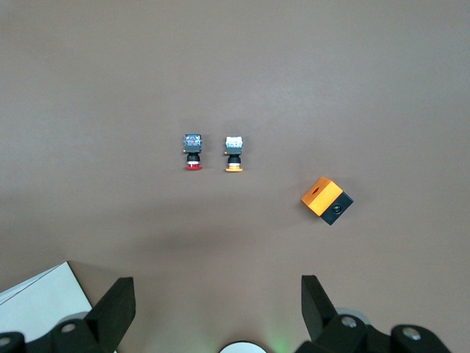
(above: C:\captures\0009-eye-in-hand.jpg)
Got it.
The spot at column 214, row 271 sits 69.1 cm from the camera.
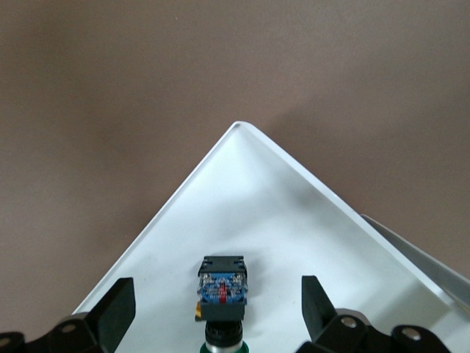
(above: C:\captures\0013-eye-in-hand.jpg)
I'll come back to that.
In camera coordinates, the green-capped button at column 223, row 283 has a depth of 20.3 cm.
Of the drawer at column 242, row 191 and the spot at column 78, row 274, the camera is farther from the spot at column 78, row 274.
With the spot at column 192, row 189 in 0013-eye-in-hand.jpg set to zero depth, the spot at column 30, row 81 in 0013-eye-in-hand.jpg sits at 6.2 cm.
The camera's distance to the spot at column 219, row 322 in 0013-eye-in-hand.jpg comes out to 20.5 cm.
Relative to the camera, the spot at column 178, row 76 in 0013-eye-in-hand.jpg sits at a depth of 27.7 cm.
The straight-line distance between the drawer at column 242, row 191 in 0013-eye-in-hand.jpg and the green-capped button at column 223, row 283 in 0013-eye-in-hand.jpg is 6.9 cm.
